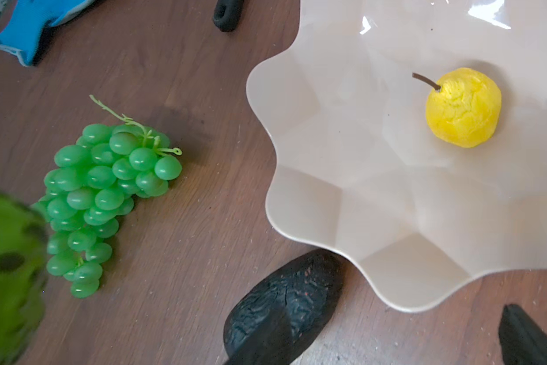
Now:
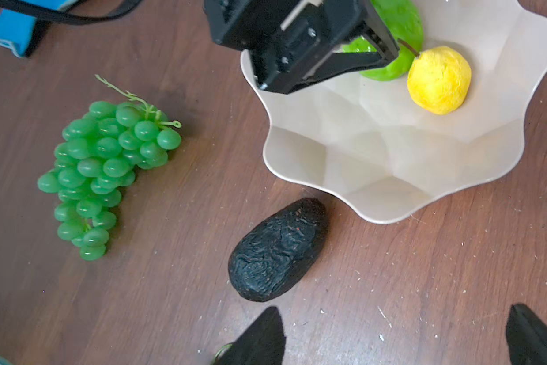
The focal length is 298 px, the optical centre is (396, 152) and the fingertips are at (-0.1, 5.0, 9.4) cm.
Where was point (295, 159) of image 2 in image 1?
[303, 208]
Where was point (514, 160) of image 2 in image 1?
out of view
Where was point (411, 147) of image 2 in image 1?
[442, 197]
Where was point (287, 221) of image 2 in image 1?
[294, 283]
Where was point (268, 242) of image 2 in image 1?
[271, 309]
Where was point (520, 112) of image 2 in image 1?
out of view
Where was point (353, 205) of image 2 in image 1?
[370, 278]
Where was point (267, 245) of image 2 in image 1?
[269, 313]
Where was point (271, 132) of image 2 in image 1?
[278, 172]
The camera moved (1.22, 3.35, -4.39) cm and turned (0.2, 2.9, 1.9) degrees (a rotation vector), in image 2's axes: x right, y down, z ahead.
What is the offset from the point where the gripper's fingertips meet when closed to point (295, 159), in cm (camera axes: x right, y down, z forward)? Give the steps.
In image 1: (303, 208)
Lens distortion: small
Without the rotation = (303, 208) rotated by (-0.2, -2.9, -1.9) degrees = (288, 213)
Disparity in y = 213 − 159 = 54 px
Pixels from centre = 213 − 152 = 61 px
Depth = (focal length × move down − pixels from centre × move ahead) ÷ disparity = (298 × 3.35 − 61 × (-4.39)) ÷ 54 = (998.3 − (-267.79)) ÷ 54 = 1266.09 ÷ 54 = 23.4 cm
Right of the camera = (x − centre x) × depth ÷ focal length = (295 − 396) × 23.4 ÷ 298 = -7.9 cm
Down from the camera = (y − centre y) × depth ÷ focal length = (159 − 152) × 23.4 ÷ 298 = 0.5 cm
Offset = (right, down, depth) − fingertips = (-7.9, 0.5, 23.4) − (-0.1, 5.0, 9.4) = (-7.8, -4.5, 14.0) cm
Between the fingers? no
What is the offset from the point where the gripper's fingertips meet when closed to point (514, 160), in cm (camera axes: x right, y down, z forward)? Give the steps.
In image 1: out of view, so can't triangulate
Depth ≈ 20.2 cm
Right of the camera = (x − centre x) × depth ÷ focal length = (514 − 396) × 20.2 ÷ 298 = 8.0 cm
Down from the camera = (y − centre y) × depth ÷ focal length = (160 − 152) × 20.2 ÷ 298 = 0.5 cm
Offset = (right, down, depth) − fingertips = (8.0, 0.5, 20.2) − (-0.1, 5.0, 9.4) = (8.1, -4.5, 10.8) cm
Between the fingers? no
